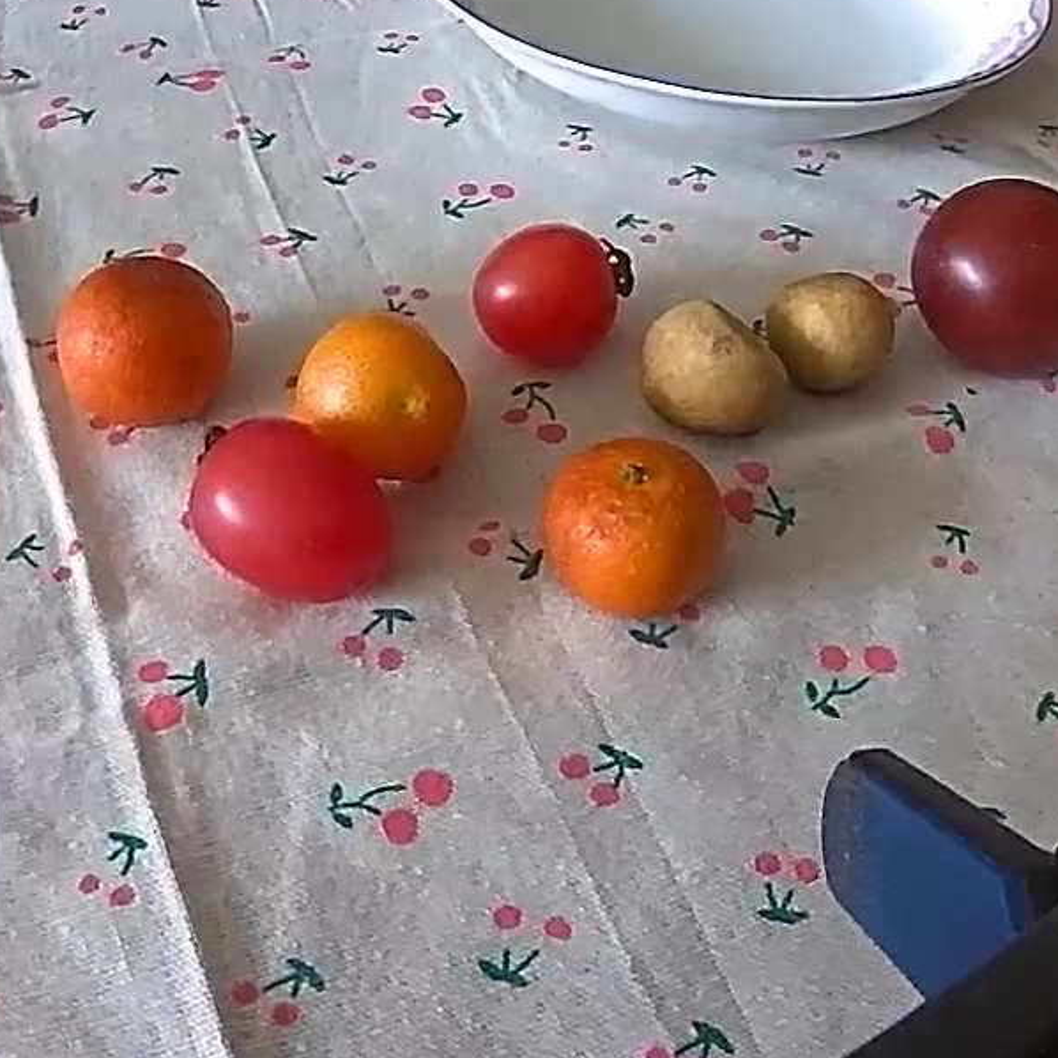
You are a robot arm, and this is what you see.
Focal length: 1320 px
### To place the red tomato at (289, 512) at the horizontal centre of the image, should we move it left or right?
right

### For grasp planning: is the width of the red tomato at (289, 512) less than 0.017 meters? (Y/N)
N

### Hey, how would you shift the small orange at (377, 384) so it ends up where the red tomato at (289, 512) is? Use the camera's left/right, up/down and forward/back. Report lengths in meters.
left: 0.014 meters / down: 0.021 meters / back: 0.015 meters

